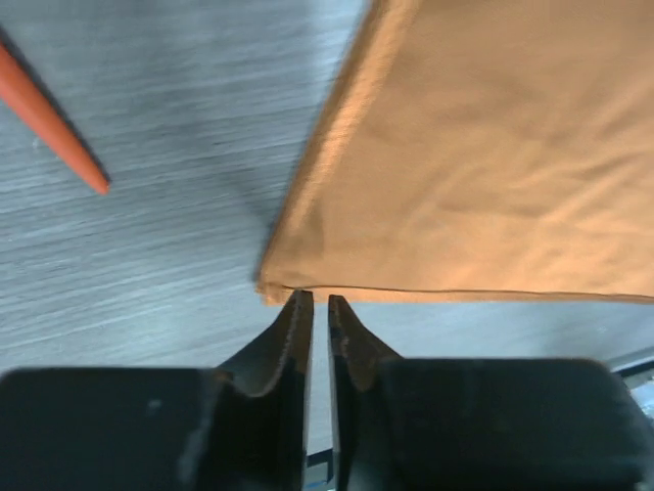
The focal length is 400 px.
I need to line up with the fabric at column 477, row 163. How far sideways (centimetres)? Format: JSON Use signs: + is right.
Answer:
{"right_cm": 6.1}
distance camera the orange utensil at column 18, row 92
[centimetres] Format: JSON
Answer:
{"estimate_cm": 8.9}
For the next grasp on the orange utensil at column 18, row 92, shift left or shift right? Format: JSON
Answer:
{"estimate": "left"}
